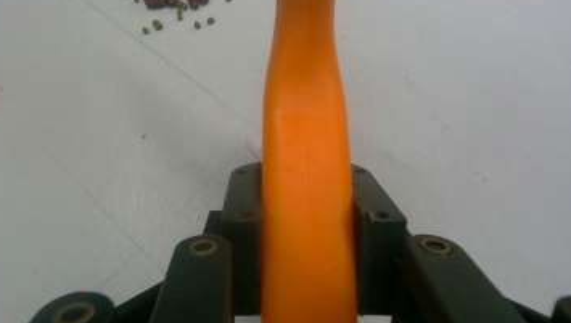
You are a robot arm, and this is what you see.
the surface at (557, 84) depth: 0.220 m
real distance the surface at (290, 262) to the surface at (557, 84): 0.226 m
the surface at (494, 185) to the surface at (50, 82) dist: 0.276 m
